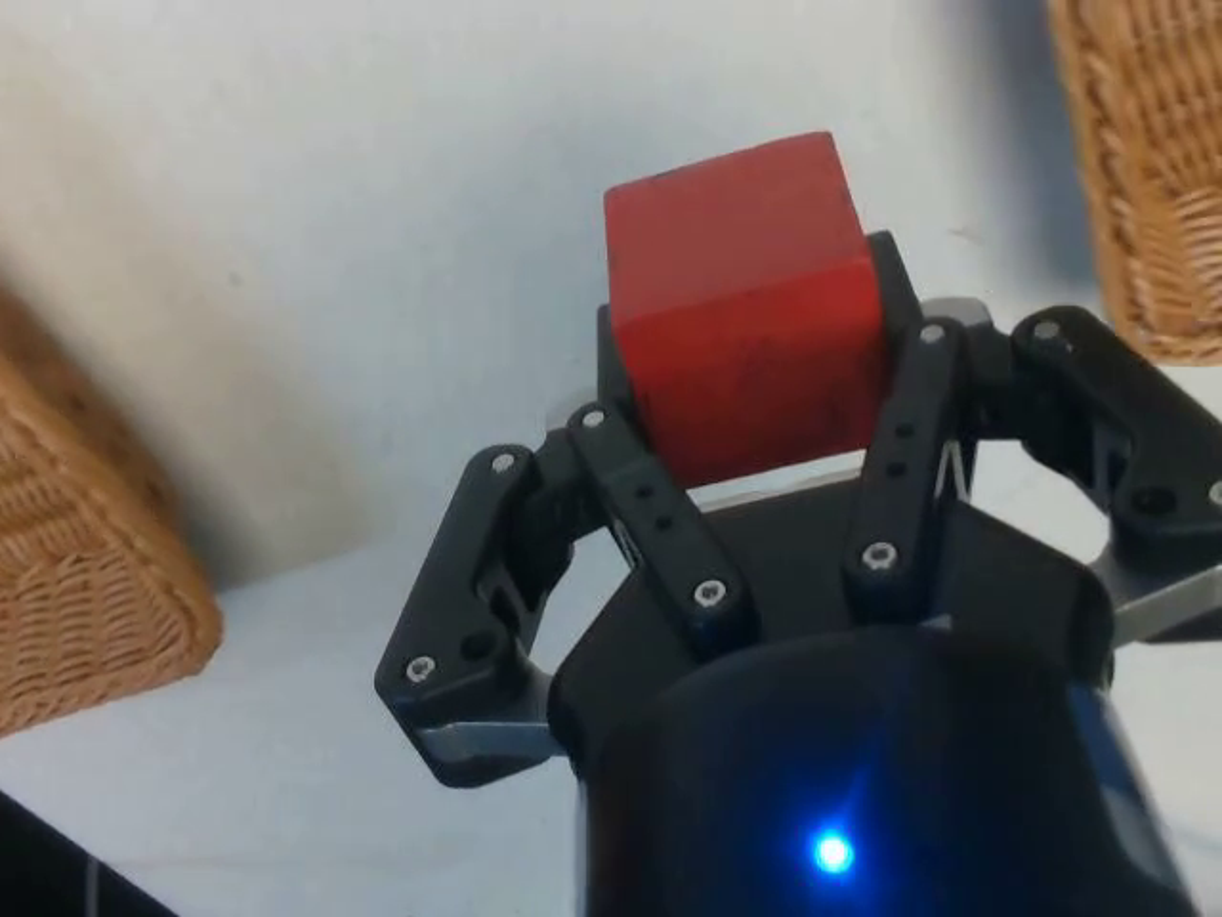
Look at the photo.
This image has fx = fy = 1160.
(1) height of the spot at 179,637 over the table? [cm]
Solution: 6.3
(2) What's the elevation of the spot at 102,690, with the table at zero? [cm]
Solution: 6.6
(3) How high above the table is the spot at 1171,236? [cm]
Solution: 2.2
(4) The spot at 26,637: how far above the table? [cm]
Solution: 3.6
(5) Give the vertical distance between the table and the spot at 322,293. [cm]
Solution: 0.0
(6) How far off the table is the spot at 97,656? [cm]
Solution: 5.4
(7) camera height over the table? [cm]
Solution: 35.7
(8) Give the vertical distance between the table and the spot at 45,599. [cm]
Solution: 2.2
